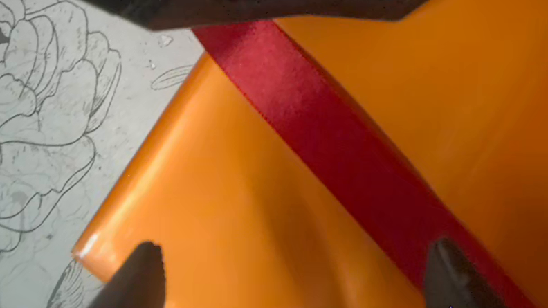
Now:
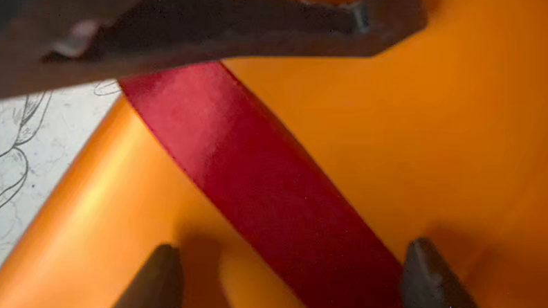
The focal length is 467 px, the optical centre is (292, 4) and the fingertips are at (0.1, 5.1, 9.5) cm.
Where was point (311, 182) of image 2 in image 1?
[354, 118]
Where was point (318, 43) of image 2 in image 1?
[361, 6]
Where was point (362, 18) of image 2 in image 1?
out of view
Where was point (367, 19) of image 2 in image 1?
out of view
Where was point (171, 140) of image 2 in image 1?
[241, 83]
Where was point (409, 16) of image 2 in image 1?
out of view
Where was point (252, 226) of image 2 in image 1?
[312, 155]
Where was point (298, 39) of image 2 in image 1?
[348, 0]
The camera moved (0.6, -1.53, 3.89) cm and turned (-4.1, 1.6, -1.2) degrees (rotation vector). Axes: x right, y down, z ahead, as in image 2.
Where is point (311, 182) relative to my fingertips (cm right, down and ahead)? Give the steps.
In image 1: (354, 118)
Lens distortion: small
Without the rotation = (354, 118) rotated by (4.1, -1.6, 1.2) degrees = (338, 84)
Shift in y = 84 - 182 = -98 px
Pixels from centre = 84 - 4 = 80 px
Depth = (focal length * move down - pixels from centre * move ahead) / shift = (467 * (-1.53) - 80 * 3.89) / (-98) = (-714.51 - 311.2) / (-98) = -1025.71 / (-98) = 10.5 cm
Right of the camera: about 0.4 cm
Down from the camera: about 3.7 cm
From the fingertips = (right, down, depth) - fingertips = (0.4, 3.7, 10.5) - (0.1, 5.1, 9.5) = (0.3, -1.4, 1.0) cm
Is that point where the fingertips would close? maybe
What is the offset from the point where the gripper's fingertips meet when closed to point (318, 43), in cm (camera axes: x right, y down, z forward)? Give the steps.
In image 1: (361, 6)
Lens distortion: small
Without the rotation = (361, 6) rotated by (4.1, -1.6, 1.2) degrees = (348, -26)
Shift in y = -26 - 43 = -69 px
Pixels from centre = -26 - 4 = -30 px
Depth = (focal length * move down - pixels from centre * move ahead) / shift = (467 * (-1.53) - (-30) * 3.89) / (-69) = (-714.51 - (-116.7)) / (-69) = -597.81 / (-69) = 8.7 cm
Right of the camera = (x - centre x) * depth / focal length = (318 - 292) * 8.7 / 467 = 0.5 cm
Down from the camera = (y - centre y) * depth / focal length = (43 - 4) * 8.7 / 467 = 0.7 cm
From the fingertips = (right, down, depth) - fingertips = (0.5, 0.7, 8.7) - (0.1, 5.1, 9.5) = (0.4, -4.4, -0.8) cm
Is that point where the fingertips would close? no
